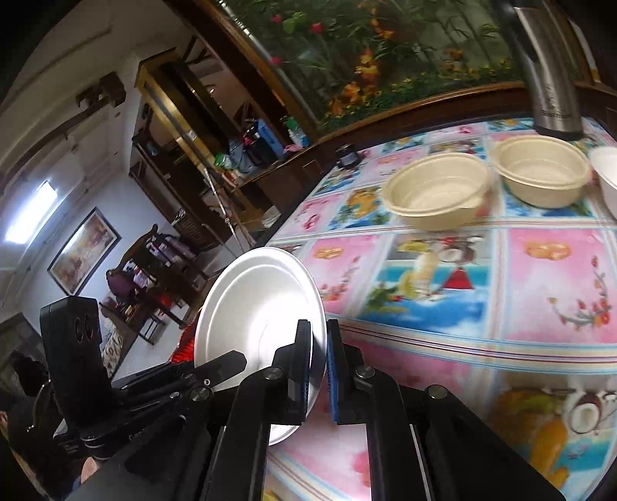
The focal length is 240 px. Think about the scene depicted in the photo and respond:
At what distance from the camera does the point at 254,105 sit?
1374 mm

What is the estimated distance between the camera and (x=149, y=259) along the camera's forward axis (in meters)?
1.156

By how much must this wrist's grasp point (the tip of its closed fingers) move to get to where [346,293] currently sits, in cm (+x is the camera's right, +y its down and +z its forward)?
(3.5, -0.5, 14.3)

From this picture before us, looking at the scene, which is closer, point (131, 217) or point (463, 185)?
point (463, 185)

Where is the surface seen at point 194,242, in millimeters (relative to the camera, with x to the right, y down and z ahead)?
(-2202, -427, 3937)

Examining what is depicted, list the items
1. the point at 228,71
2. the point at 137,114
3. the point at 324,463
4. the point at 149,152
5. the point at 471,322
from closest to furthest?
the point at 324,463, the point at 471,322, the point at 228,71, the point at 137,114, the point at 149,152

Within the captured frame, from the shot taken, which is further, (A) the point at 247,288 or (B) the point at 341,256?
(B) the point at 341,256

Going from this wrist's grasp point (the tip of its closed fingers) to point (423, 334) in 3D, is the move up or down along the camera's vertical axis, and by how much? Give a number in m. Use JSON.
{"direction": "down", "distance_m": 0.022}

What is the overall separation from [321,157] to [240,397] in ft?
5.369

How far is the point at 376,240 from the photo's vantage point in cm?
31.0

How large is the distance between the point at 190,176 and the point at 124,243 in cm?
191.2

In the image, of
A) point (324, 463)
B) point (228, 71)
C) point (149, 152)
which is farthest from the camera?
point (149, 152)

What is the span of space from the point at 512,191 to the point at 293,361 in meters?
0.304

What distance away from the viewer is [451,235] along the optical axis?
9.35 inches

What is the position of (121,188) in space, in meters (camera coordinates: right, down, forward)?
(-3.906, -1.556, 3.420)

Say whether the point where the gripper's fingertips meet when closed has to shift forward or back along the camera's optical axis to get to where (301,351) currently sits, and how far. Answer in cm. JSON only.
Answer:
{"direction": "back", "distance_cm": 3.5}

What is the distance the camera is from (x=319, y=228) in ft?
1.402

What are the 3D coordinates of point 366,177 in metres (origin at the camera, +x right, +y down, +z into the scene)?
(0.111, -0.190, 0.482)

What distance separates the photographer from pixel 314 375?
0.343 feet

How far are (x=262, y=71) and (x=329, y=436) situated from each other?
1754 mm

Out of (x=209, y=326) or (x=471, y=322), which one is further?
(x=209, y=326)

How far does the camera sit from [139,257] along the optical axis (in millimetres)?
1108

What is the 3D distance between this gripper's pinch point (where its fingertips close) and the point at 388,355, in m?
0.094

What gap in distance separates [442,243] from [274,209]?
2.053m

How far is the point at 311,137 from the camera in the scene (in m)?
1.422

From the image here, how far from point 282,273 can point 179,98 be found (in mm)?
2506

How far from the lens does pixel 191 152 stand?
6.618ft
